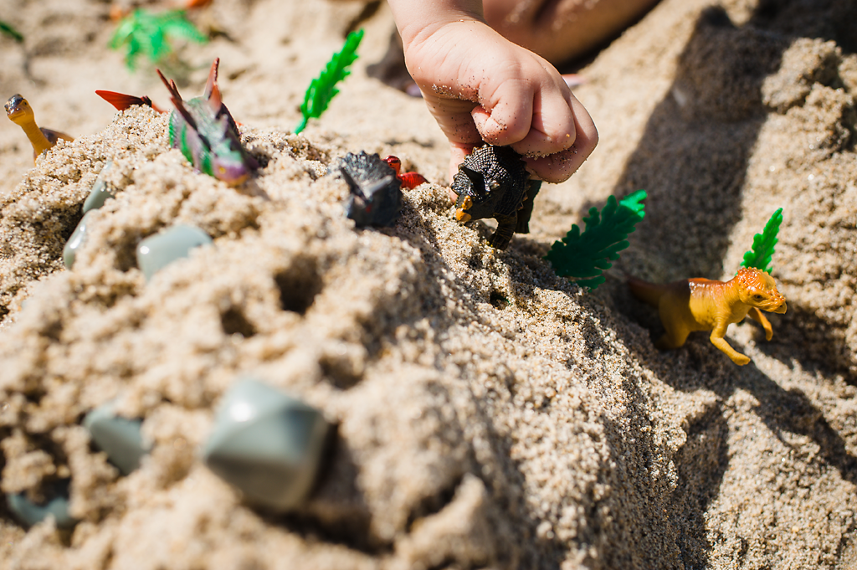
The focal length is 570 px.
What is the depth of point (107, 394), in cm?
14.8
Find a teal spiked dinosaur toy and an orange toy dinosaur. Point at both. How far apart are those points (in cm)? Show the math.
Teal spiked dinosaur toy: at (209, 133), depth ≈ 17.9 cm
Orange toy dinosaur: at (710, 307), depth ≈ 22.8 cm
Offset in the image plane ≈ 18.9 cm
Depth offset = 22.8 − 17.9 = 4.9 cm
Straight-line distance = √(offset in the image plane² + depth offset²) = √(18.9² + 4.9²) = 19.5 cm
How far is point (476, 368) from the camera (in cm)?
17.7
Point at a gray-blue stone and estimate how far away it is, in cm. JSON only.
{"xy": [266, 444], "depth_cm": 12.8}
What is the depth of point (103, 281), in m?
0.163
